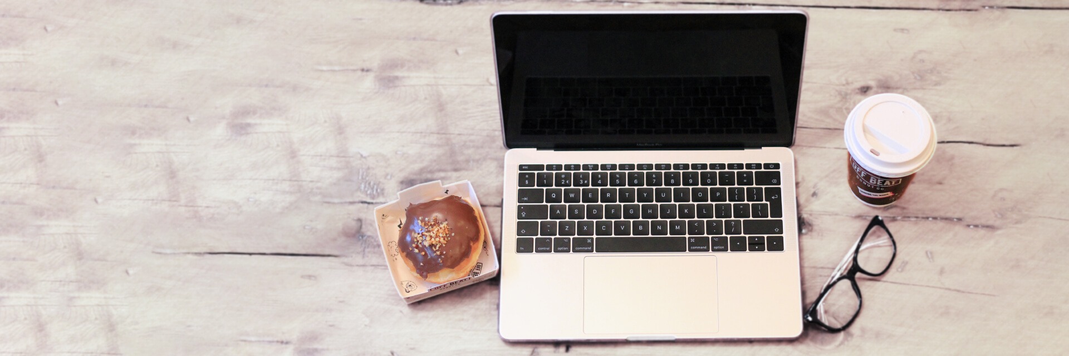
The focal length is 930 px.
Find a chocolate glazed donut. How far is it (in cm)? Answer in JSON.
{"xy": [441, 238], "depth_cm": 90.9}
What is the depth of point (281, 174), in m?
1.023
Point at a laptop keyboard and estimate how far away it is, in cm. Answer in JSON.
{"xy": [649, 208], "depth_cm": 96.0}
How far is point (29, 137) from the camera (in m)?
1.045
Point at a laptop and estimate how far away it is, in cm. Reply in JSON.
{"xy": [648, 174], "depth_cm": 97.0}
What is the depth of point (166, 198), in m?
1.022
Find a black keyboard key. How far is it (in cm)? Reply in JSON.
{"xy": [641, 244], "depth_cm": 95.1}
